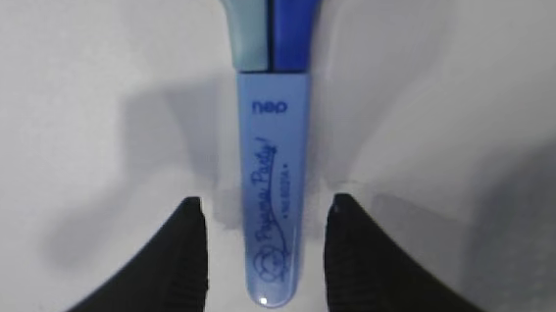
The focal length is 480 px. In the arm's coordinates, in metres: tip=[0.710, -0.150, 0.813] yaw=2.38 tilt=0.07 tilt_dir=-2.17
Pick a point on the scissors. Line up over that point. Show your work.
Scissors: pixel (272, 87)
Going straight down, the gripper lands at: (264, 197)
Error right in the picture ~ 0.001 m
Error up in the picture ~ 0.029 m
Picture right, in the arm's axes = (cos(yaw), sin(yaw)) = (cos(2.38), sin(2.38)) = (-0.724, 0.690)
Picture up, in the arm's axes = (-sin(yaw), cos(yaw)) = (-0.690, -0.724)
Move = error right * picture right + error up * picture up = 0.001 * (-0.724, 0.690) + 0.029 * (-0.690, -0.724) = (-0.021, -0.020) m
Goal = tip + move = (0.710, -0.150) + (-0.021, -0.020) = (0.689, -0.170) m
Distance to move = sqrt((-0.021)**2 + (-0.020)**2) = 0.029 m
Lined up to begin with (within 0.02 m)? 0.029 >= 0.02, so no
